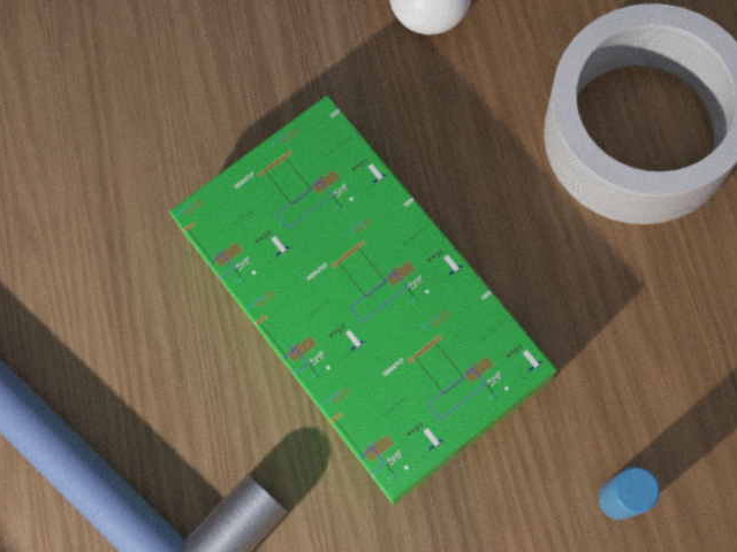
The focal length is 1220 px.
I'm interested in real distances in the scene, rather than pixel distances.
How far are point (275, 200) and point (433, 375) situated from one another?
115 millimetres

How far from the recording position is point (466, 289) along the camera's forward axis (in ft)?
1.893

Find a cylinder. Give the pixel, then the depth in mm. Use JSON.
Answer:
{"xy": [629, 493], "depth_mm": 533}

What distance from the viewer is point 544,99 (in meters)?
0.639

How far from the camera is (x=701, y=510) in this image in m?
0.582

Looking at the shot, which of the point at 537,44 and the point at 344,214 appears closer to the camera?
the point at 344,214

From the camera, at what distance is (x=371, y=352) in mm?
572

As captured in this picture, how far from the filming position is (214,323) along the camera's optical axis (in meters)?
0.617

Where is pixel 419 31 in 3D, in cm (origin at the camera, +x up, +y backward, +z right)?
(12.7, -63.3, 2.7)

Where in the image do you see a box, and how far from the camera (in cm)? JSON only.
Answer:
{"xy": [363, 298], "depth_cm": 57.8}

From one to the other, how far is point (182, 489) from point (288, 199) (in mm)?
151

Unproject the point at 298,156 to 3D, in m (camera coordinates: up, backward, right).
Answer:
(0.058, -0.598, -0.034)

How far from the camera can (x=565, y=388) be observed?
1.968ft

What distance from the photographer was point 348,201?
1.938 ft

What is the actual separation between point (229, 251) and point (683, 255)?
0.744 ft

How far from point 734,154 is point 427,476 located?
0.689 feet

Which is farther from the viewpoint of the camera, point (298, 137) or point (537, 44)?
point (537, 44)

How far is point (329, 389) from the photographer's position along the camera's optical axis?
1.864 ft
